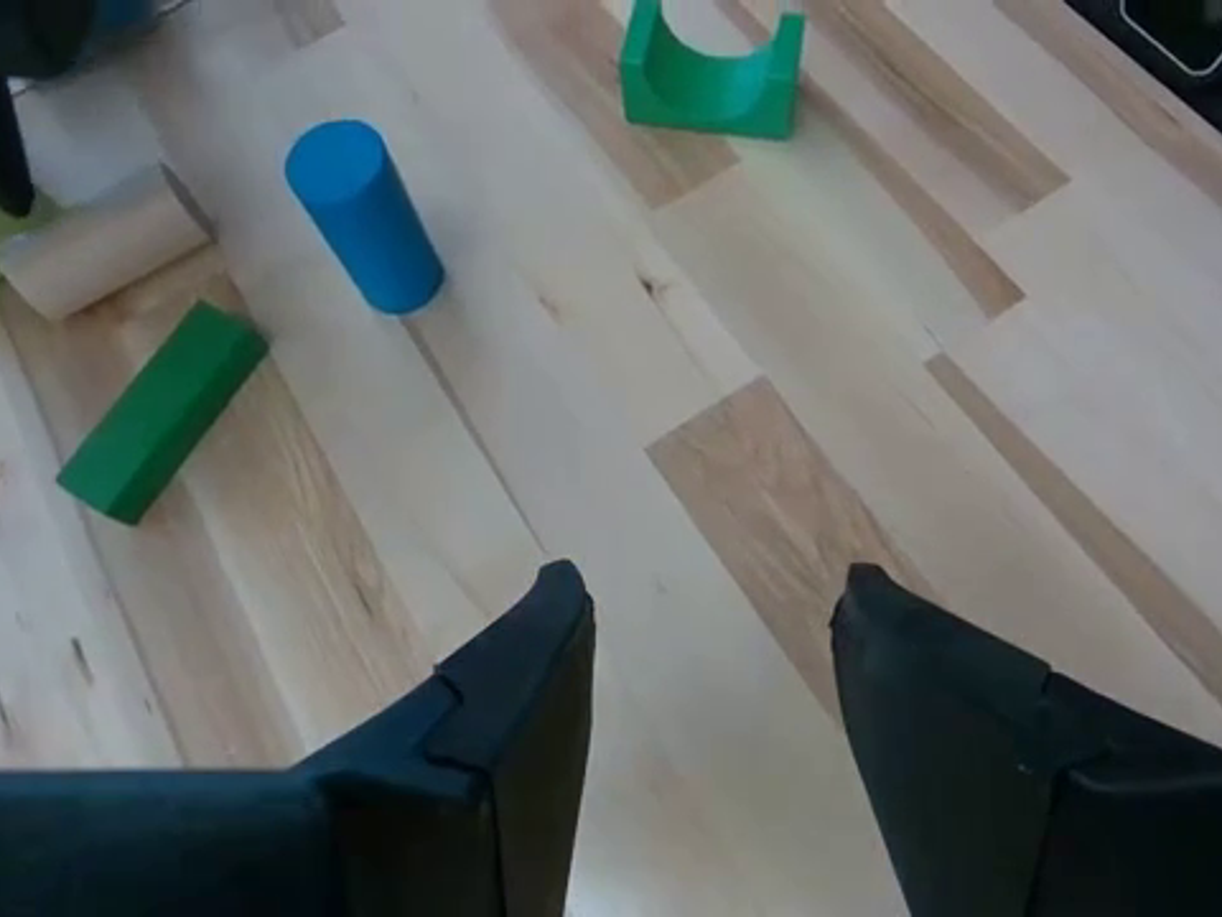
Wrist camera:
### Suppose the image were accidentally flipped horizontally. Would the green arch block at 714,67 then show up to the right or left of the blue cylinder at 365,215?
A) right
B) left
B

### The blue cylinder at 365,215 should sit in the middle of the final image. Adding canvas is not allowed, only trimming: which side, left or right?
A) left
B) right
B

